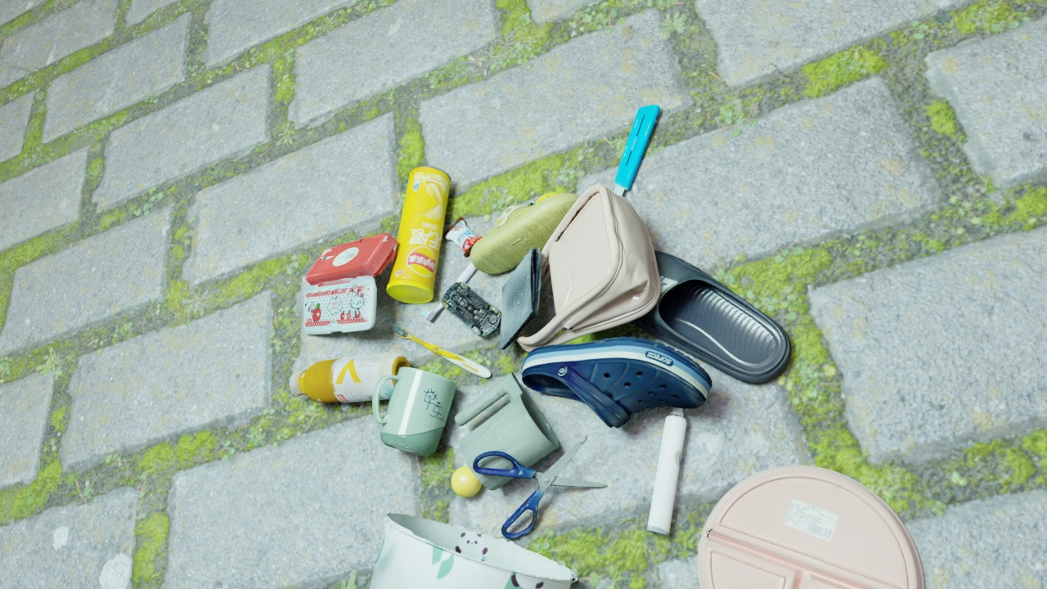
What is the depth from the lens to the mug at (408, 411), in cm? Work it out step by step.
Opposite edges: (423, 370), (399, 450)
True span across the line of sight ≈ 11.4 cm
Span in the image = √((423 - 399)² + (450 - 370)²) = 84 px
Focal length ≈ 750 px
Depth = focal length × true span / span in the image = 750 × 11.4 / 84 = 101.8 cm
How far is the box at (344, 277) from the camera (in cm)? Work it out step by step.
Opposite edges: (354, 240), (354, 332)
True span across the line of sight ≈ 14.4 cm
Span in the image = 332 - 240 = 92 px
Depth = focal length × true span / span in the image = 750 × 14.4 / 92 = 117.4 cm
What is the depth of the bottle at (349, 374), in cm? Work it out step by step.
Opposite edges: (290, 377), (409, 365)
True span across the line of sight ≈ 17.7 cm
Span in the image = √((409 - 290)² + (377 - 365)²) = 120 px
Depth = focal length × true span / span in the image = 750 × 17.7 / 120 = 110.6 cm
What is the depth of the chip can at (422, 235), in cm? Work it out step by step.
Opposite edges: (428, 166), (408, 303)
True span across the line of sight ≈ 21.6 cm
Span in the image = √((428 - 408)² + (303 - 166)²) = 138 px
Depth = focal length × true span / span in the image = 750 × 21.6 / 138 = 117.4 cm
